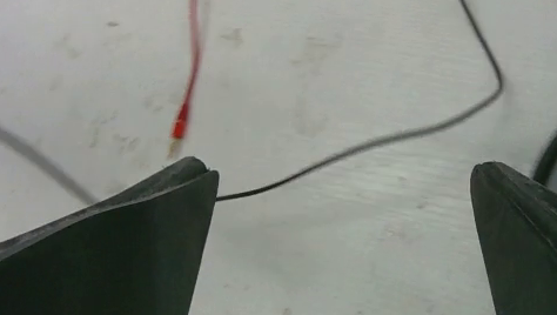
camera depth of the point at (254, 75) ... 14 in.
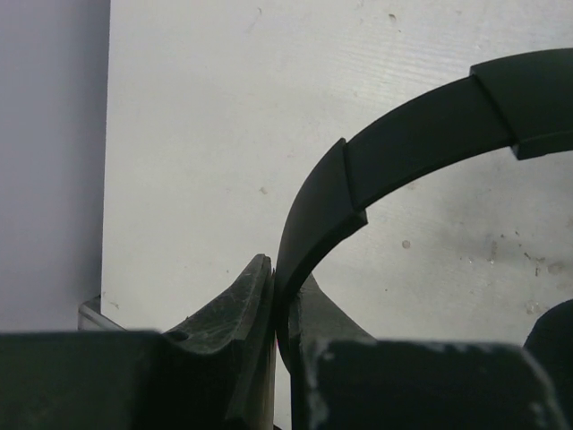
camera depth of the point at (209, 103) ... 15 in.
